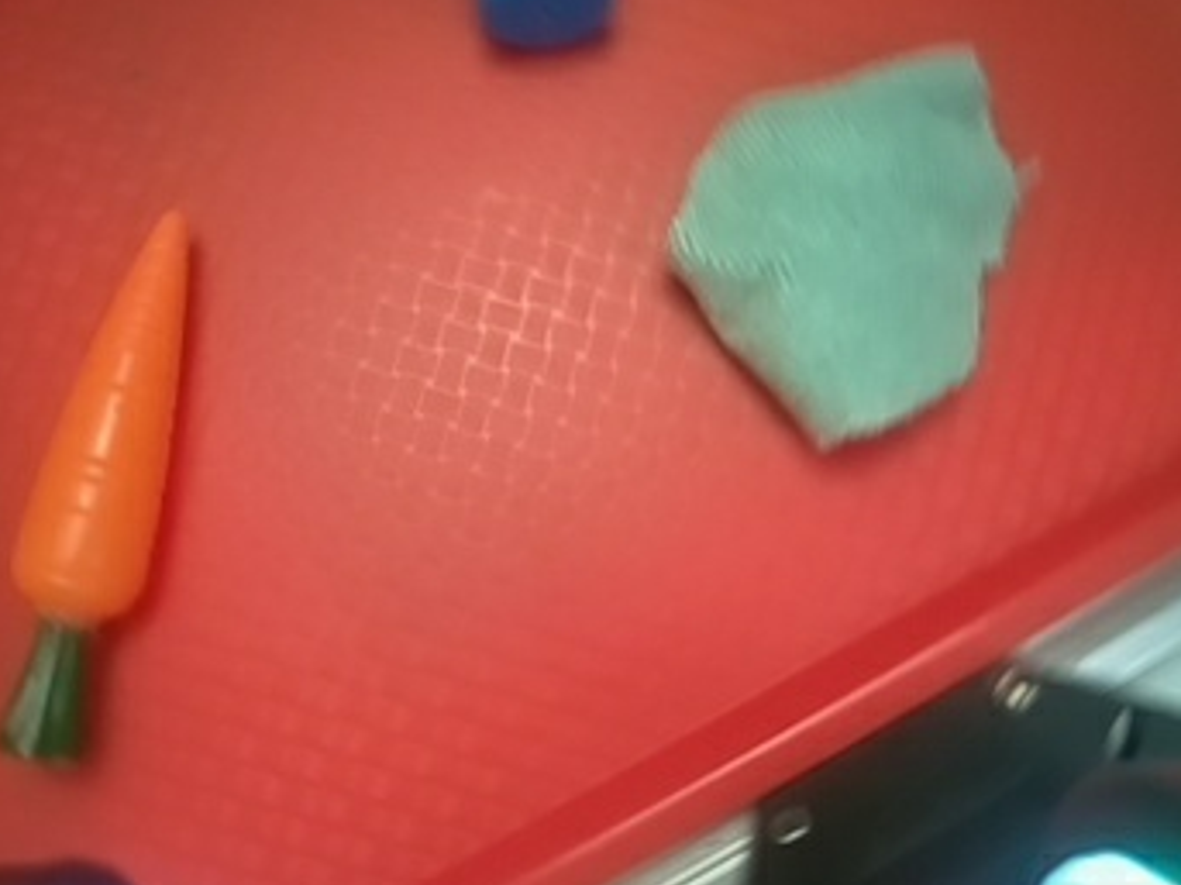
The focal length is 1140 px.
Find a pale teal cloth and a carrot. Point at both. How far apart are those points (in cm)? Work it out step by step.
Pale teal cloth: at (841, 228), depth ≈ 24.8 cm
Carrot: at (101, 487), depth ≈ 24.9 cm
Gap in the image plane ≈ 17.3 cm
Depth gap = 24.9 - 24.8 = 0.1 cm
Straight-line distance = √(gap in the image plane² + depth gap²) = √(17.3² + 0.1²) = 17.3 cm
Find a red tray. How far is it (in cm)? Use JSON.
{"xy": [514, 594], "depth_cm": 26.4}
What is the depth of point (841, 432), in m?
0.250
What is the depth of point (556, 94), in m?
0.272
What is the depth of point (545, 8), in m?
0.263
